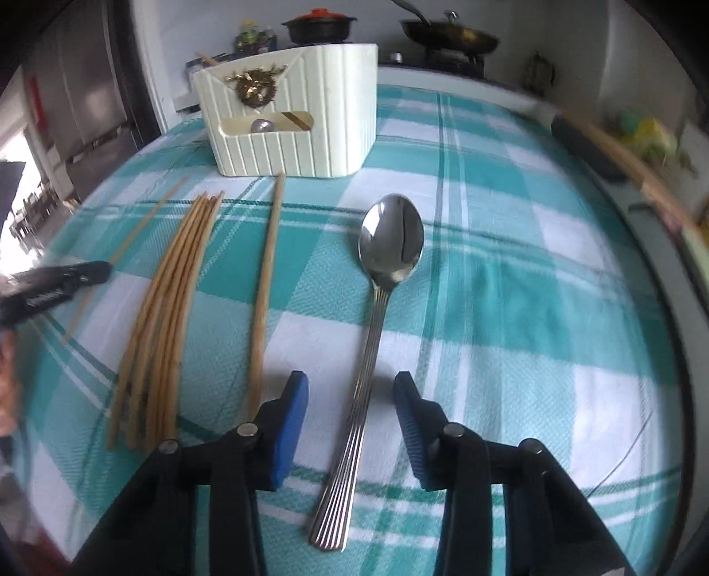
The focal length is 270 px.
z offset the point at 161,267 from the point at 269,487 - 4.2in
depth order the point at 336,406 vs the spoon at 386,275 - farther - the spoon at 386,275
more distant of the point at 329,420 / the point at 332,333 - the point at 332,333
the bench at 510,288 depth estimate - 6.1in
